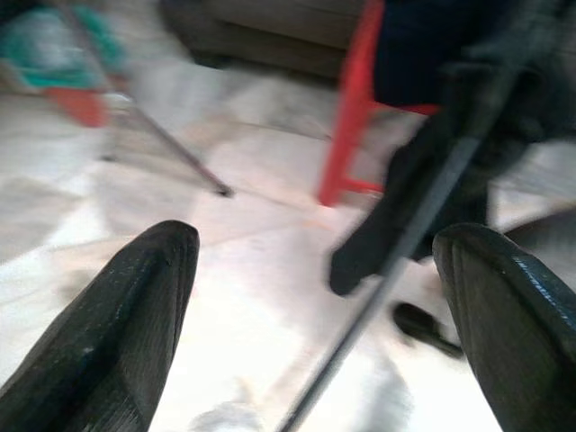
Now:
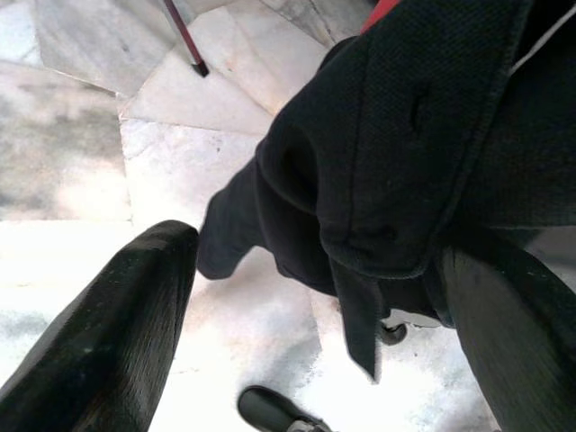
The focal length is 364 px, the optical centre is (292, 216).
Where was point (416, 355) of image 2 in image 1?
hidden
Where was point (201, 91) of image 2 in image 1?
[231, 209]
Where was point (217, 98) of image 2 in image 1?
[245, 210]
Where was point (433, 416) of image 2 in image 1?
hidden
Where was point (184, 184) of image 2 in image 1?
[244, 286]
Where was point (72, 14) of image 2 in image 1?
[123, 191]
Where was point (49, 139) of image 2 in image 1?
hidden
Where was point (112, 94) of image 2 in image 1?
hidden
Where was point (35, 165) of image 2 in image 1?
hidden
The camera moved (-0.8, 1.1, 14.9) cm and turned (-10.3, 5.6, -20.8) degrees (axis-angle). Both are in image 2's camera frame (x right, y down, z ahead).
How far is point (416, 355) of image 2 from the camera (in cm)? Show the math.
In image 1: hidden, so can't triangulate
Estimated depth ≈ 71.5 cm
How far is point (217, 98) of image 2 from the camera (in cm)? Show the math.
In image 1: (245, 210)
Lens distortion: small
With the camera's turn undone = (245, 210) rotated by (10.3, -5.6, 20.8) degrees = (225, 121)
Parallax in y = 121 − 98 = 23 px
Pixels from centre = 121 − 216 = -95 px
Depth = (focal length × move down − pixels from centre × move ahead) / parallax = (364 × 1.1 − (-95) × 14.9) / 23 = (400.4 − (-1415.5)) / 23 = 1815.9 / 23 = 79.0 cm
